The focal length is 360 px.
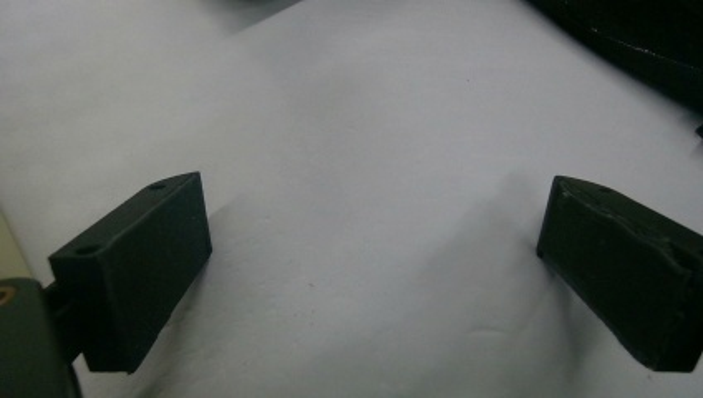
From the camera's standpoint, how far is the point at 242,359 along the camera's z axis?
8.4cm

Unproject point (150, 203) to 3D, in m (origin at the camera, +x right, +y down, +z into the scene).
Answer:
(-0.038, 0.001, 0.069)

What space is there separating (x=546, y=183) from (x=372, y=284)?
0.062m

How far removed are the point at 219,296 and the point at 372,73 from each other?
0.086m

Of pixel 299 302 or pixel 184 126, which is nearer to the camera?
pixel 299 302

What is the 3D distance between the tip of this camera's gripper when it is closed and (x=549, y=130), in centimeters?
6.2

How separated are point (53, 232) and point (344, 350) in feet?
0.273

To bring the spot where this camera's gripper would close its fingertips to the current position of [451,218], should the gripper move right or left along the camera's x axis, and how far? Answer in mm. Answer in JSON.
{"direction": "right", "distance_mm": 18}

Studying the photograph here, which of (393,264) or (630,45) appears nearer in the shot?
(393,264)

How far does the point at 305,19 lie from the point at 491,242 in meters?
0.103

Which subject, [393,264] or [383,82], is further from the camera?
[383,82]

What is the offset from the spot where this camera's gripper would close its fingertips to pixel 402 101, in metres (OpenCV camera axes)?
(0.007, -0.039, 0.007)

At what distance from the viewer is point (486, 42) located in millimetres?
133

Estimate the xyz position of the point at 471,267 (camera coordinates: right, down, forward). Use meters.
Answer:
(0.033, 0.019, 0.096)

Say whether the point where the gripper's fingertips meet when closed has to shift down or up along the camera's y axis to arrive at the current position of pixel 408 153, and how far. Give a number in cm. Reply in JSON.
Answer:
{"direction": "up", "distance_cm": 2.1}

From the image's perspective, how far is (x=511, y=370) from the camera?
0.086m

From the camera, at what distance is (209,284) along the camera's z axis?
91 millimetres

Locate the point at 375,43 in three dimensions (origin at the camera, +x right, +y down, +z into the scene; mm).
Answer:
(9, -56, 130)

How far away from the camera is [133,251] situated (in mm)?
61

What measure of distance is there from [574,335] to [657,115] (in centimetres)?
8.6

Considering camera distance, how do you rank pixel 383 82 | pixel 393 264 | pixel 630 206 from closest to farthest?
pixel 630 206 < pixel 393 264 < pixel 383 82

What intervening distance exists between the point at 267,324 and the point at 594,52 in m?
0.149

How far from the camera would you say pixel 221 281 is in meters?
0.092

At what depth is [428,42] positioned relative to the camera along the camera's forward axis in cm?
13.2

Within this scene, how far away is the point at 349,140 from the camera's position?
0.112 meters

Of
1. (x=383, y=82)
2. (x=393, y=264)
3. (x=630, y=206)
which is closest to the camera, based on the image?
(x=630, y=206)

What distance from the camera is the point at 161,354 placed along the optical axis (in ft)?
0.275
